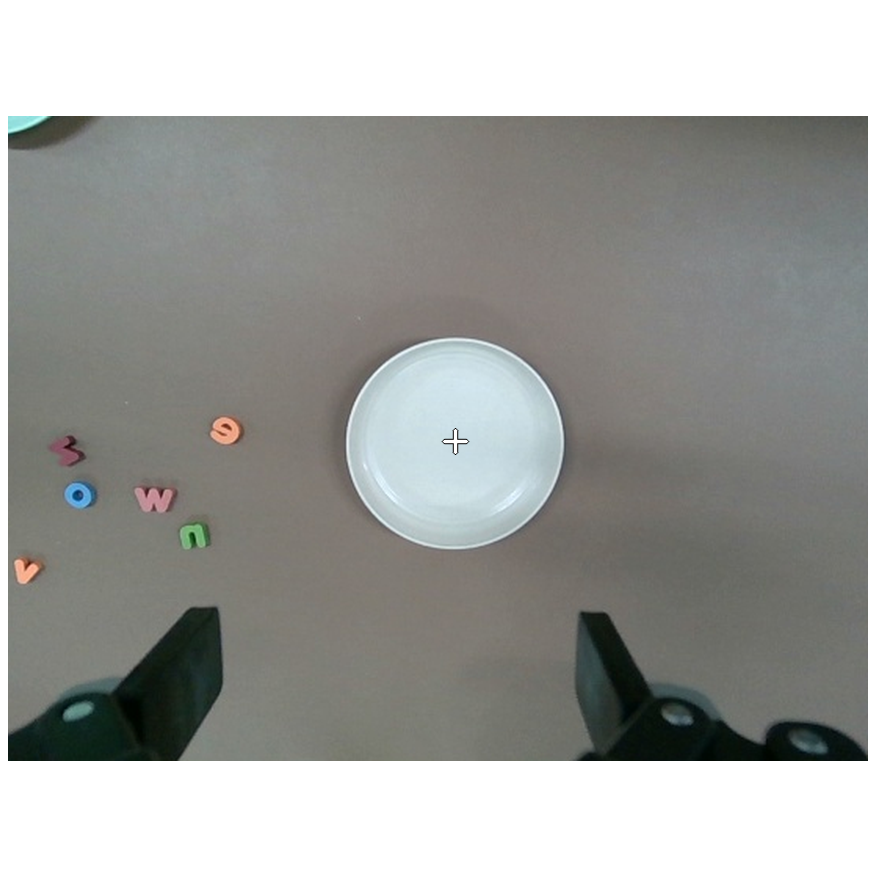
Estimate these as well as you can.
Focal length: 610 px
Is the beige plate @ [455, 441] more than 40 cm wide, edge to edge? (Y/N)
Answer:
N.
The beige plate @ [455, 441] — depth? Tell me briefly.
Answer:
Approximately 57.2 cm.
